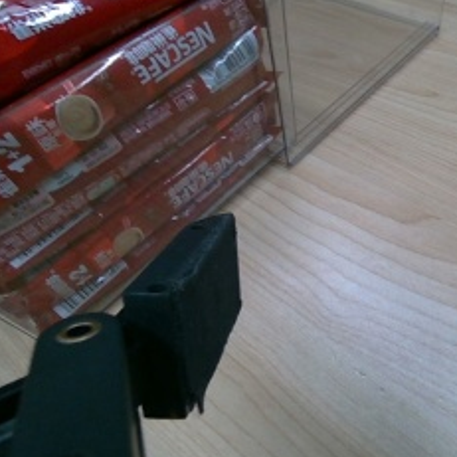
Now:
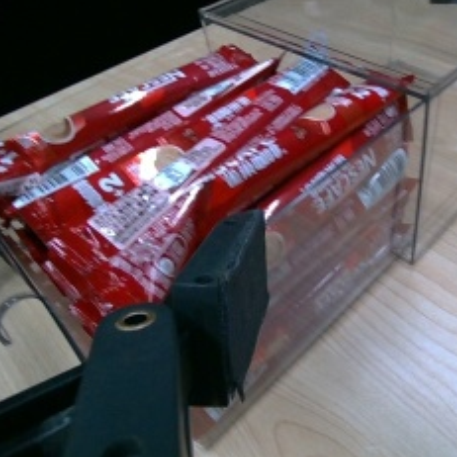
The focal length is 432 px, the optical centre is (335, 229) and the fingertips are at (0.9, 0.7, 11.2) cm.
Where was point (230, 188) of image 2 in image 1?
[18, 41]
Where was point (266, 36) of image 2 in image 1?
out of view
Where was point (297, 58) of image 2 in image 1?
out of view
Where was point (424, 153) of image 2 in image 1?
[286, 45]
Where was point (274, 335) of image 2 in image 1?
[121, 226]
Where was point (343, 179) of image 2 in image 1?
[171, 49]
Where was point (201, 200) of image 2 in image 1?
out of view
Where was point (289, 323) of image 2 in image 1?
[138, 214]
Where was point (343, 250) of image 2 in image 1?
[192, 138]
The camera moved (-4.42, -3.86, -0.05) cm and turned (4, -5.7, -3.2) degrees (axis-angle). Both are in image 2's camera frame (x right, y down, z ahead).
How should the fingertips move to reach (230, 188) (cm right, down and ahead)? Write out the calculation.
In image 1: (18, 41)
Lens distortion: small
Corrected for the turn = (18, 41) rotated by (-4, 5.7, 3.2) degrees = (96, 72)
Shift in x = 96 - 230 = -134 px
Pixels from centre = 96 - 335 = -239 px
Depth = (focal length · move right - pixels from centre · move ahead) / shift = (432 · (-4.42) - (-239) · (-0.05)) / (-134) = (-1909.44 - 11.95) / (-134) = -1921.39 / (-134) = 14.3 cm
Right of the camera = (x - centre x) · depth / focal length = (230 - 335) · 14.3 / 432 = -3.5 cm
Down from the camera = (y - centre y) · depth / focal length = (188 - 229) · 14.3 / 432 = -1.4 cm
Offset = (right, down, depth) - fingertips = (-3.5, -1.4, 14.3) - (0.9, 0.7, 11.2) = (-4.4, -2.1, 3.1) cm
Between the fingers? no
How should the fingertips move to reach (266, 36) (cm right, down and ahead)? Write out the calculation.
In image 1: out of view, so can't triangulate
Depth ≈ 22.0 cm
Right of the camera = (x - centre x) · depth / focal length = (266 - 335) · 22.0 / 432 = -3.5 cm
Down from the camera = (y - centre y) · depth / focal length = (36 - 229) · 22.0 / 432 = -9.8 cm
Offset = (right, down, depth) - fingertips = (-3.5, -9.8, 22.0) - (0.9, 0.7, 11.2) = (-4.4, -10.5, 10.8) cm
Between the fingers? no
